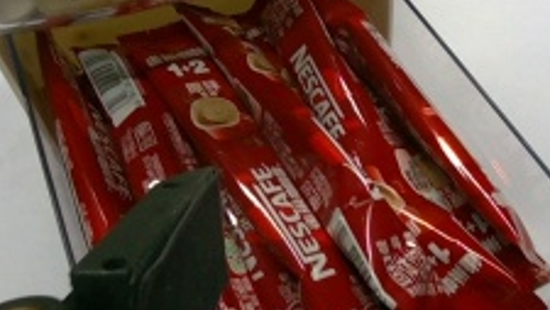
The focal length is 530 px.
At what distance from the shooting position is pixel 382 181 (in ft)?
0.502

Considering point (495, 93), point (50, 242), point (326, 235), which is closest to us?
point (326, 235)

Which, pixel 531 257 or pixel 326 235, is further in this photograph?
pixel 326 235

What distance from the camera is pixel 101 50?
0.192m

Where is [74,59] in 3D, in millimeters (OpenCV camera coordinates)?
(-67, -32, 193)

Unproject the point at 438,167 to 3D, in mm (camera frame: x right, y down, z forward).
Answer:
(49, 4, 152)

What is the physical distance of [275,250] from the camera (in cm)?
14.7

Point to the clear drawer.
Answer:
(475, 145)

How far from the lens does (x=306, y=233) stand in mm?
147

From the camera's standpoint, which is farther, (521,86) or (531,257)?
(521,86)

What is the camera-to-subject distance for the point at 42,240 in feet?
0.763

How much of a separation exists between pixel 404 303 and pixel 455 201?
35 millimetres

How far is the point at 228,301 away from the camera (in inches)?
5.44

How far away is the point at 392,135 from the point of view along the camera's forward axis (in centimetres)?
16.1

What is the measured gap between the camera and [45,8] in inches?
5.70

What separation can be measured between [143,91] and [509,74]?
187mm

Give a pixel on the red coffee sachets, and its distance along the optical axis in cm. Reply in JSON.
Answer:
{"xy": [311, 198], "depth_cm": 15.7}

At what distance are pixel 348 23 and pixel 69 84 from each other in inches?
3.54

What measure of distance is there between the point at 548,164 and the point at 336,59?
118 mm
